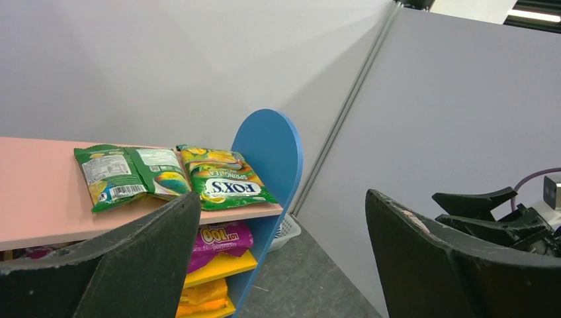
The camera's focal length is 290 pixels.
> How much does the wrist need to advance for the fingertips to be even with the purple grape bag at pixel (227, 238)?
a: 21.9 centimetres b: 39.3 centimetres c: 70.6 centimetres d: 12.2 centimetres
d
> To grab the purple grape bag at pixel (227, 238), do I steer left or right?
a: right b: left
b
